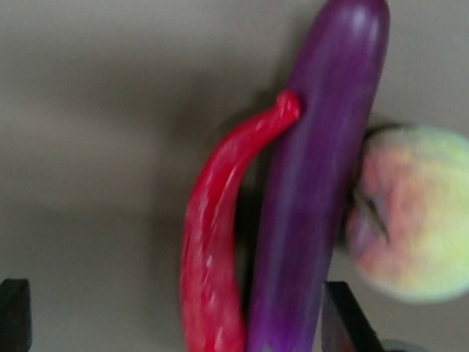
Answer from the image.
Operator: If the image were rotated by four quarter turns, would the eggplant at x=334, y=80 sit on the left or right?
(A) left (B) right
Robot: (B) right
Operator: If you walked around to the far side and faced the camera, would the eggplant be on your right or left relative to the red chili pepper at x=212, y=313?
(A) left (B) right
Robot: (A) left
